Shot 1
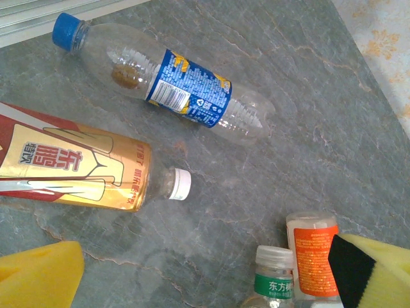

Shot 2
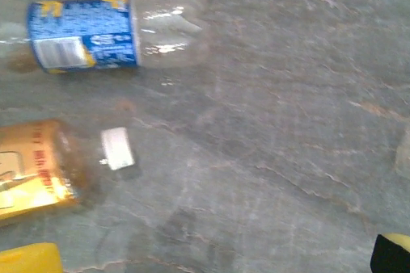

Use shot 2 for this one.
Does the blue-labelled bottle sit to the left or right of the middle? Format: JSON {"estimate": "left"}
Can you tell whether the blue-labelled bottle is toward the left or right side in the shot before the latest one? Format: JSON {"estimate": "left"}
